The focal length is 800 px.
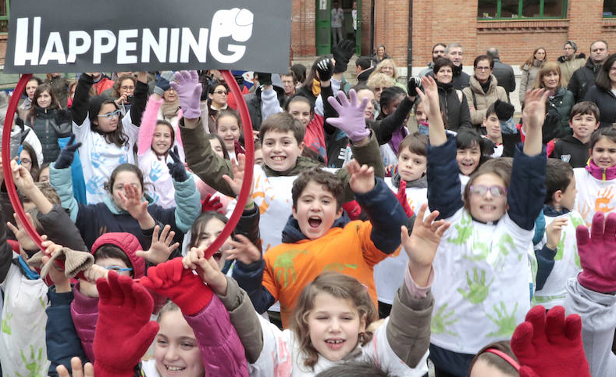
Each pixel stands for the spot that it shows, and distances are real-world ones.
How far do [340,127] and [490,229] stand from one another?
90 cm

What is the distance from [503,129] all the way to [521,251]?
3.78m

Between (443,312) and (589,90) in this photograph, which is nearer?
(443,312)

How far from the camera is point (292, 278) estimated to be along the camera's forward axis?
12.1ft

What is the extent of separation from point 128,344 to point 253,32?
1063 millimetres

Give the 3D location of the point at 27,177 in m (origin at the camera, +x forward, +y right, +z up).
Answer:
(2.91, -1.04, 0.04)

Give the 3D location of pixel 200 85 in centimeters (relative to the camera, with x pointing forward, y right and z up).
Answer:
(416, -56, 53)

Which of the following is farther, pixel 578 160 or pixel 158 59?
pixel 578 160

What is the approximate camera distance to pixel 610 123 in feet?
30.3

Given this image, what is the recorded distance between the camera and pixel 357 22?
943 inches

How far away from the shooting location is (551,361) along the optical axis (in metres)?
1.68

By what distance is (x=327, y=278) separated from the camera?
2.84 m

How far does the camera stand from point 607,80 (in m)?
9.24

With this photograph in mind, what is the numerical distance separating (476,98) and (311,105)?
259 cm

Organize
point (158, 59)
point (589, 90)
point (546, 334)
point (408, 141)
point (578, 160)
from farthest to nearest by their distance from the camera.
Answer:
point (589, 90) → point (578, 160) → point (408, 141) → point (158, 59) → point (546, 334)

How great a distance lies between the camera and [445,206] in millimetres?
3805

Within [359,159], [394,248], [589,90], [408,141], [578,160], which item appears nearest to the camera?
[394,248]

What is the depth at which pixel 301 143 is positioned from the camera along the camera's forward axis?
5.22 metres

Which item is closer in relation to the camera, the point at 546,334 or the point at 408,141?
the point at 546,334

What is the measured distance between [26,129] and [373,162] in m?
4.67

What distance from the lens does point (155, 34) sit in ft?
8.04

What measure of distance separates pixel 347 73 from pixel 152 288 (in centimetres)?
1849

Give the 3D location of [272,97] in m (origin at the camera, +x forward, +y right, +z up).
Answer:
(8.31, -0.38, 0.93)
